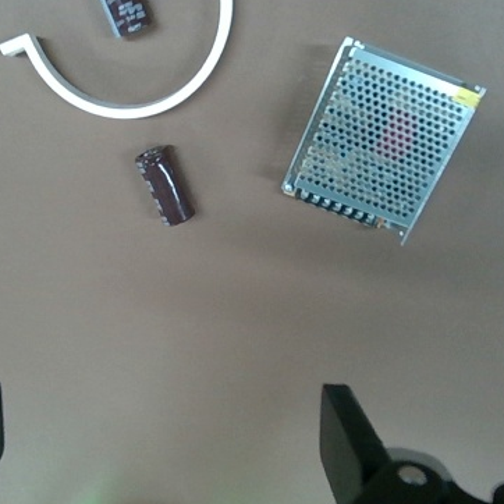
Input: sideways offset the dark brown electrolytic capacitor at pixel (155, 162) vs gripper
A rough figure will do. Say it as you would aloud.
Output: left by two centimetres
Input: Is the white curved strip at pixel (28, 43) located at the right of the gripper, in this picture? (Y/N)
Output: N
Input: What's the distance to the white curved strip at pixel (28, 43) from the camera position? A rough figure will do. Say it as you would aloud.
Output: forty centimetres
